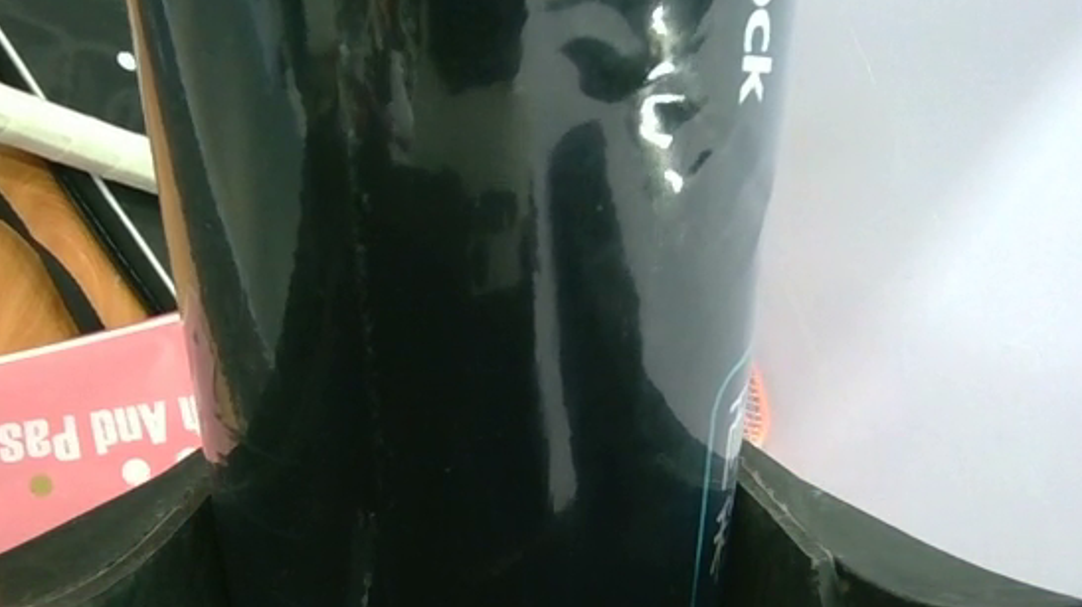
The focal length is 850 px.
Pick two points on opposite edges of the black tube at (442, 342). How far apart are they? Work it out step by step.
Actual span: about 5.7 cm
Opposite edges: (190, 342), (748, 342)
Span in pixels = 748 - 190 = 558 px
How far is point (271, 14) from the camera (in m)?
0.066
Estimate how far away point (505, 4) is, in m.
0.064
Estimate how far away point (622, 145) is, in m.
0.070
